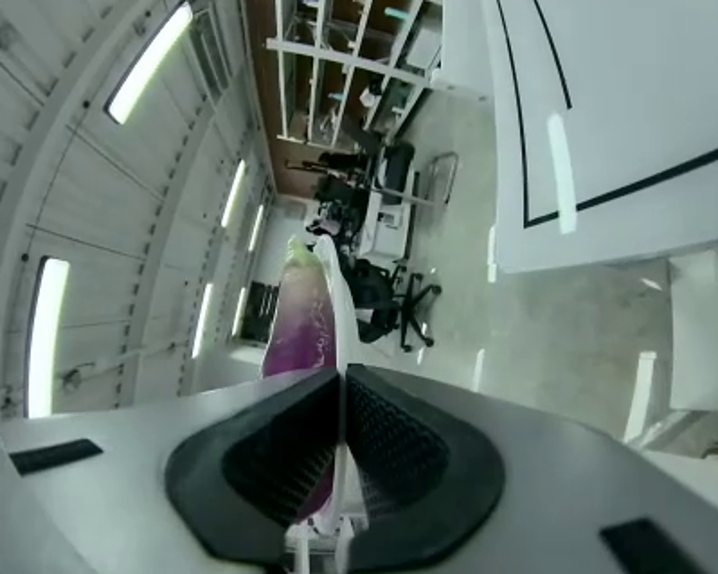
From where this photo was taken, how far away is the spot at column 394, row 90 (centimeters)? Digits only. 295.7
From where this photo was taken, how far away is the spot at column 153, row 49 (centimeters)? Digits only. 120.5
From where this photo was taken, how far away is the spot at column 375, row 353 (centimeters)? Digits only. 333.1
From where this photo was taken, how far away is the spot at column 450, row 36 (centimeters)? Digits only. 35.4
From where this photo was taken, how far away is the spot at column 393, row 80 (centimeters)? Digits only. 278.3
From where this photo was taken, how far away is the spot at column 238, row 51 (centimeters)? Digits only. 259.4
